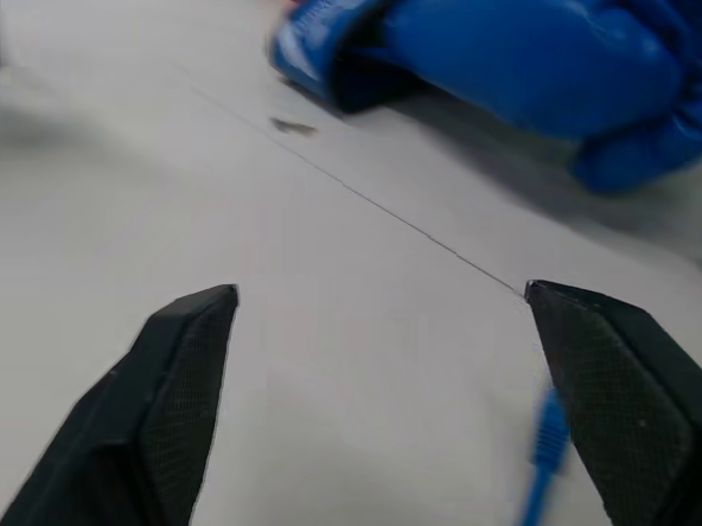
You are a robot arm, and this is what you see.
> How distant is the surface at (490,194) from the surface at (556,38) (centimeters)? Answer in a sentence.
The vector from the surface at (556,38) to the surface at (490,194) has a length of 8.8 cm.
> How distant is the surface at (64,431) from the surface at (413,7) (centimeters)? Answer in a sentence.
The vector from the surface at (413,7) to the surface at (64,431) has a length of 28.0 cm.
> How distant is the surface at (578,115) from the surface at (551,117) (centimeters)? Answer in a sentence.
The vector from the surface at (551,117) to the surface at (578,115) has a length of 1.2 cm.
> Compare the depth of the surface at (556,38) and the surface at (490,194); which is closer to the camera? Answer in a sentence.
Looking at the surface at (556,38) and the surface at (490,194), the camera sits closer to the surface at (556,38).
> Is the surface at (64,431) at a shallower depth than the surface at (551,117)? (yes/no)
Yes.
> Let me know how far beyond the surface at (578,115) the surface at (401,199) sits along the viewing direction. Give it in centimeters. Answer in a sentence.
Measured from the camera, the surface at (401,199) sits behind the surface at (578,115) by 3.4 cm.
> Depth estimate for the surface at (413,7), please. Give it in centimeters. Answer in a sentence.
The camera sees the surface at (413,7) at a depth of 26.9 cm.
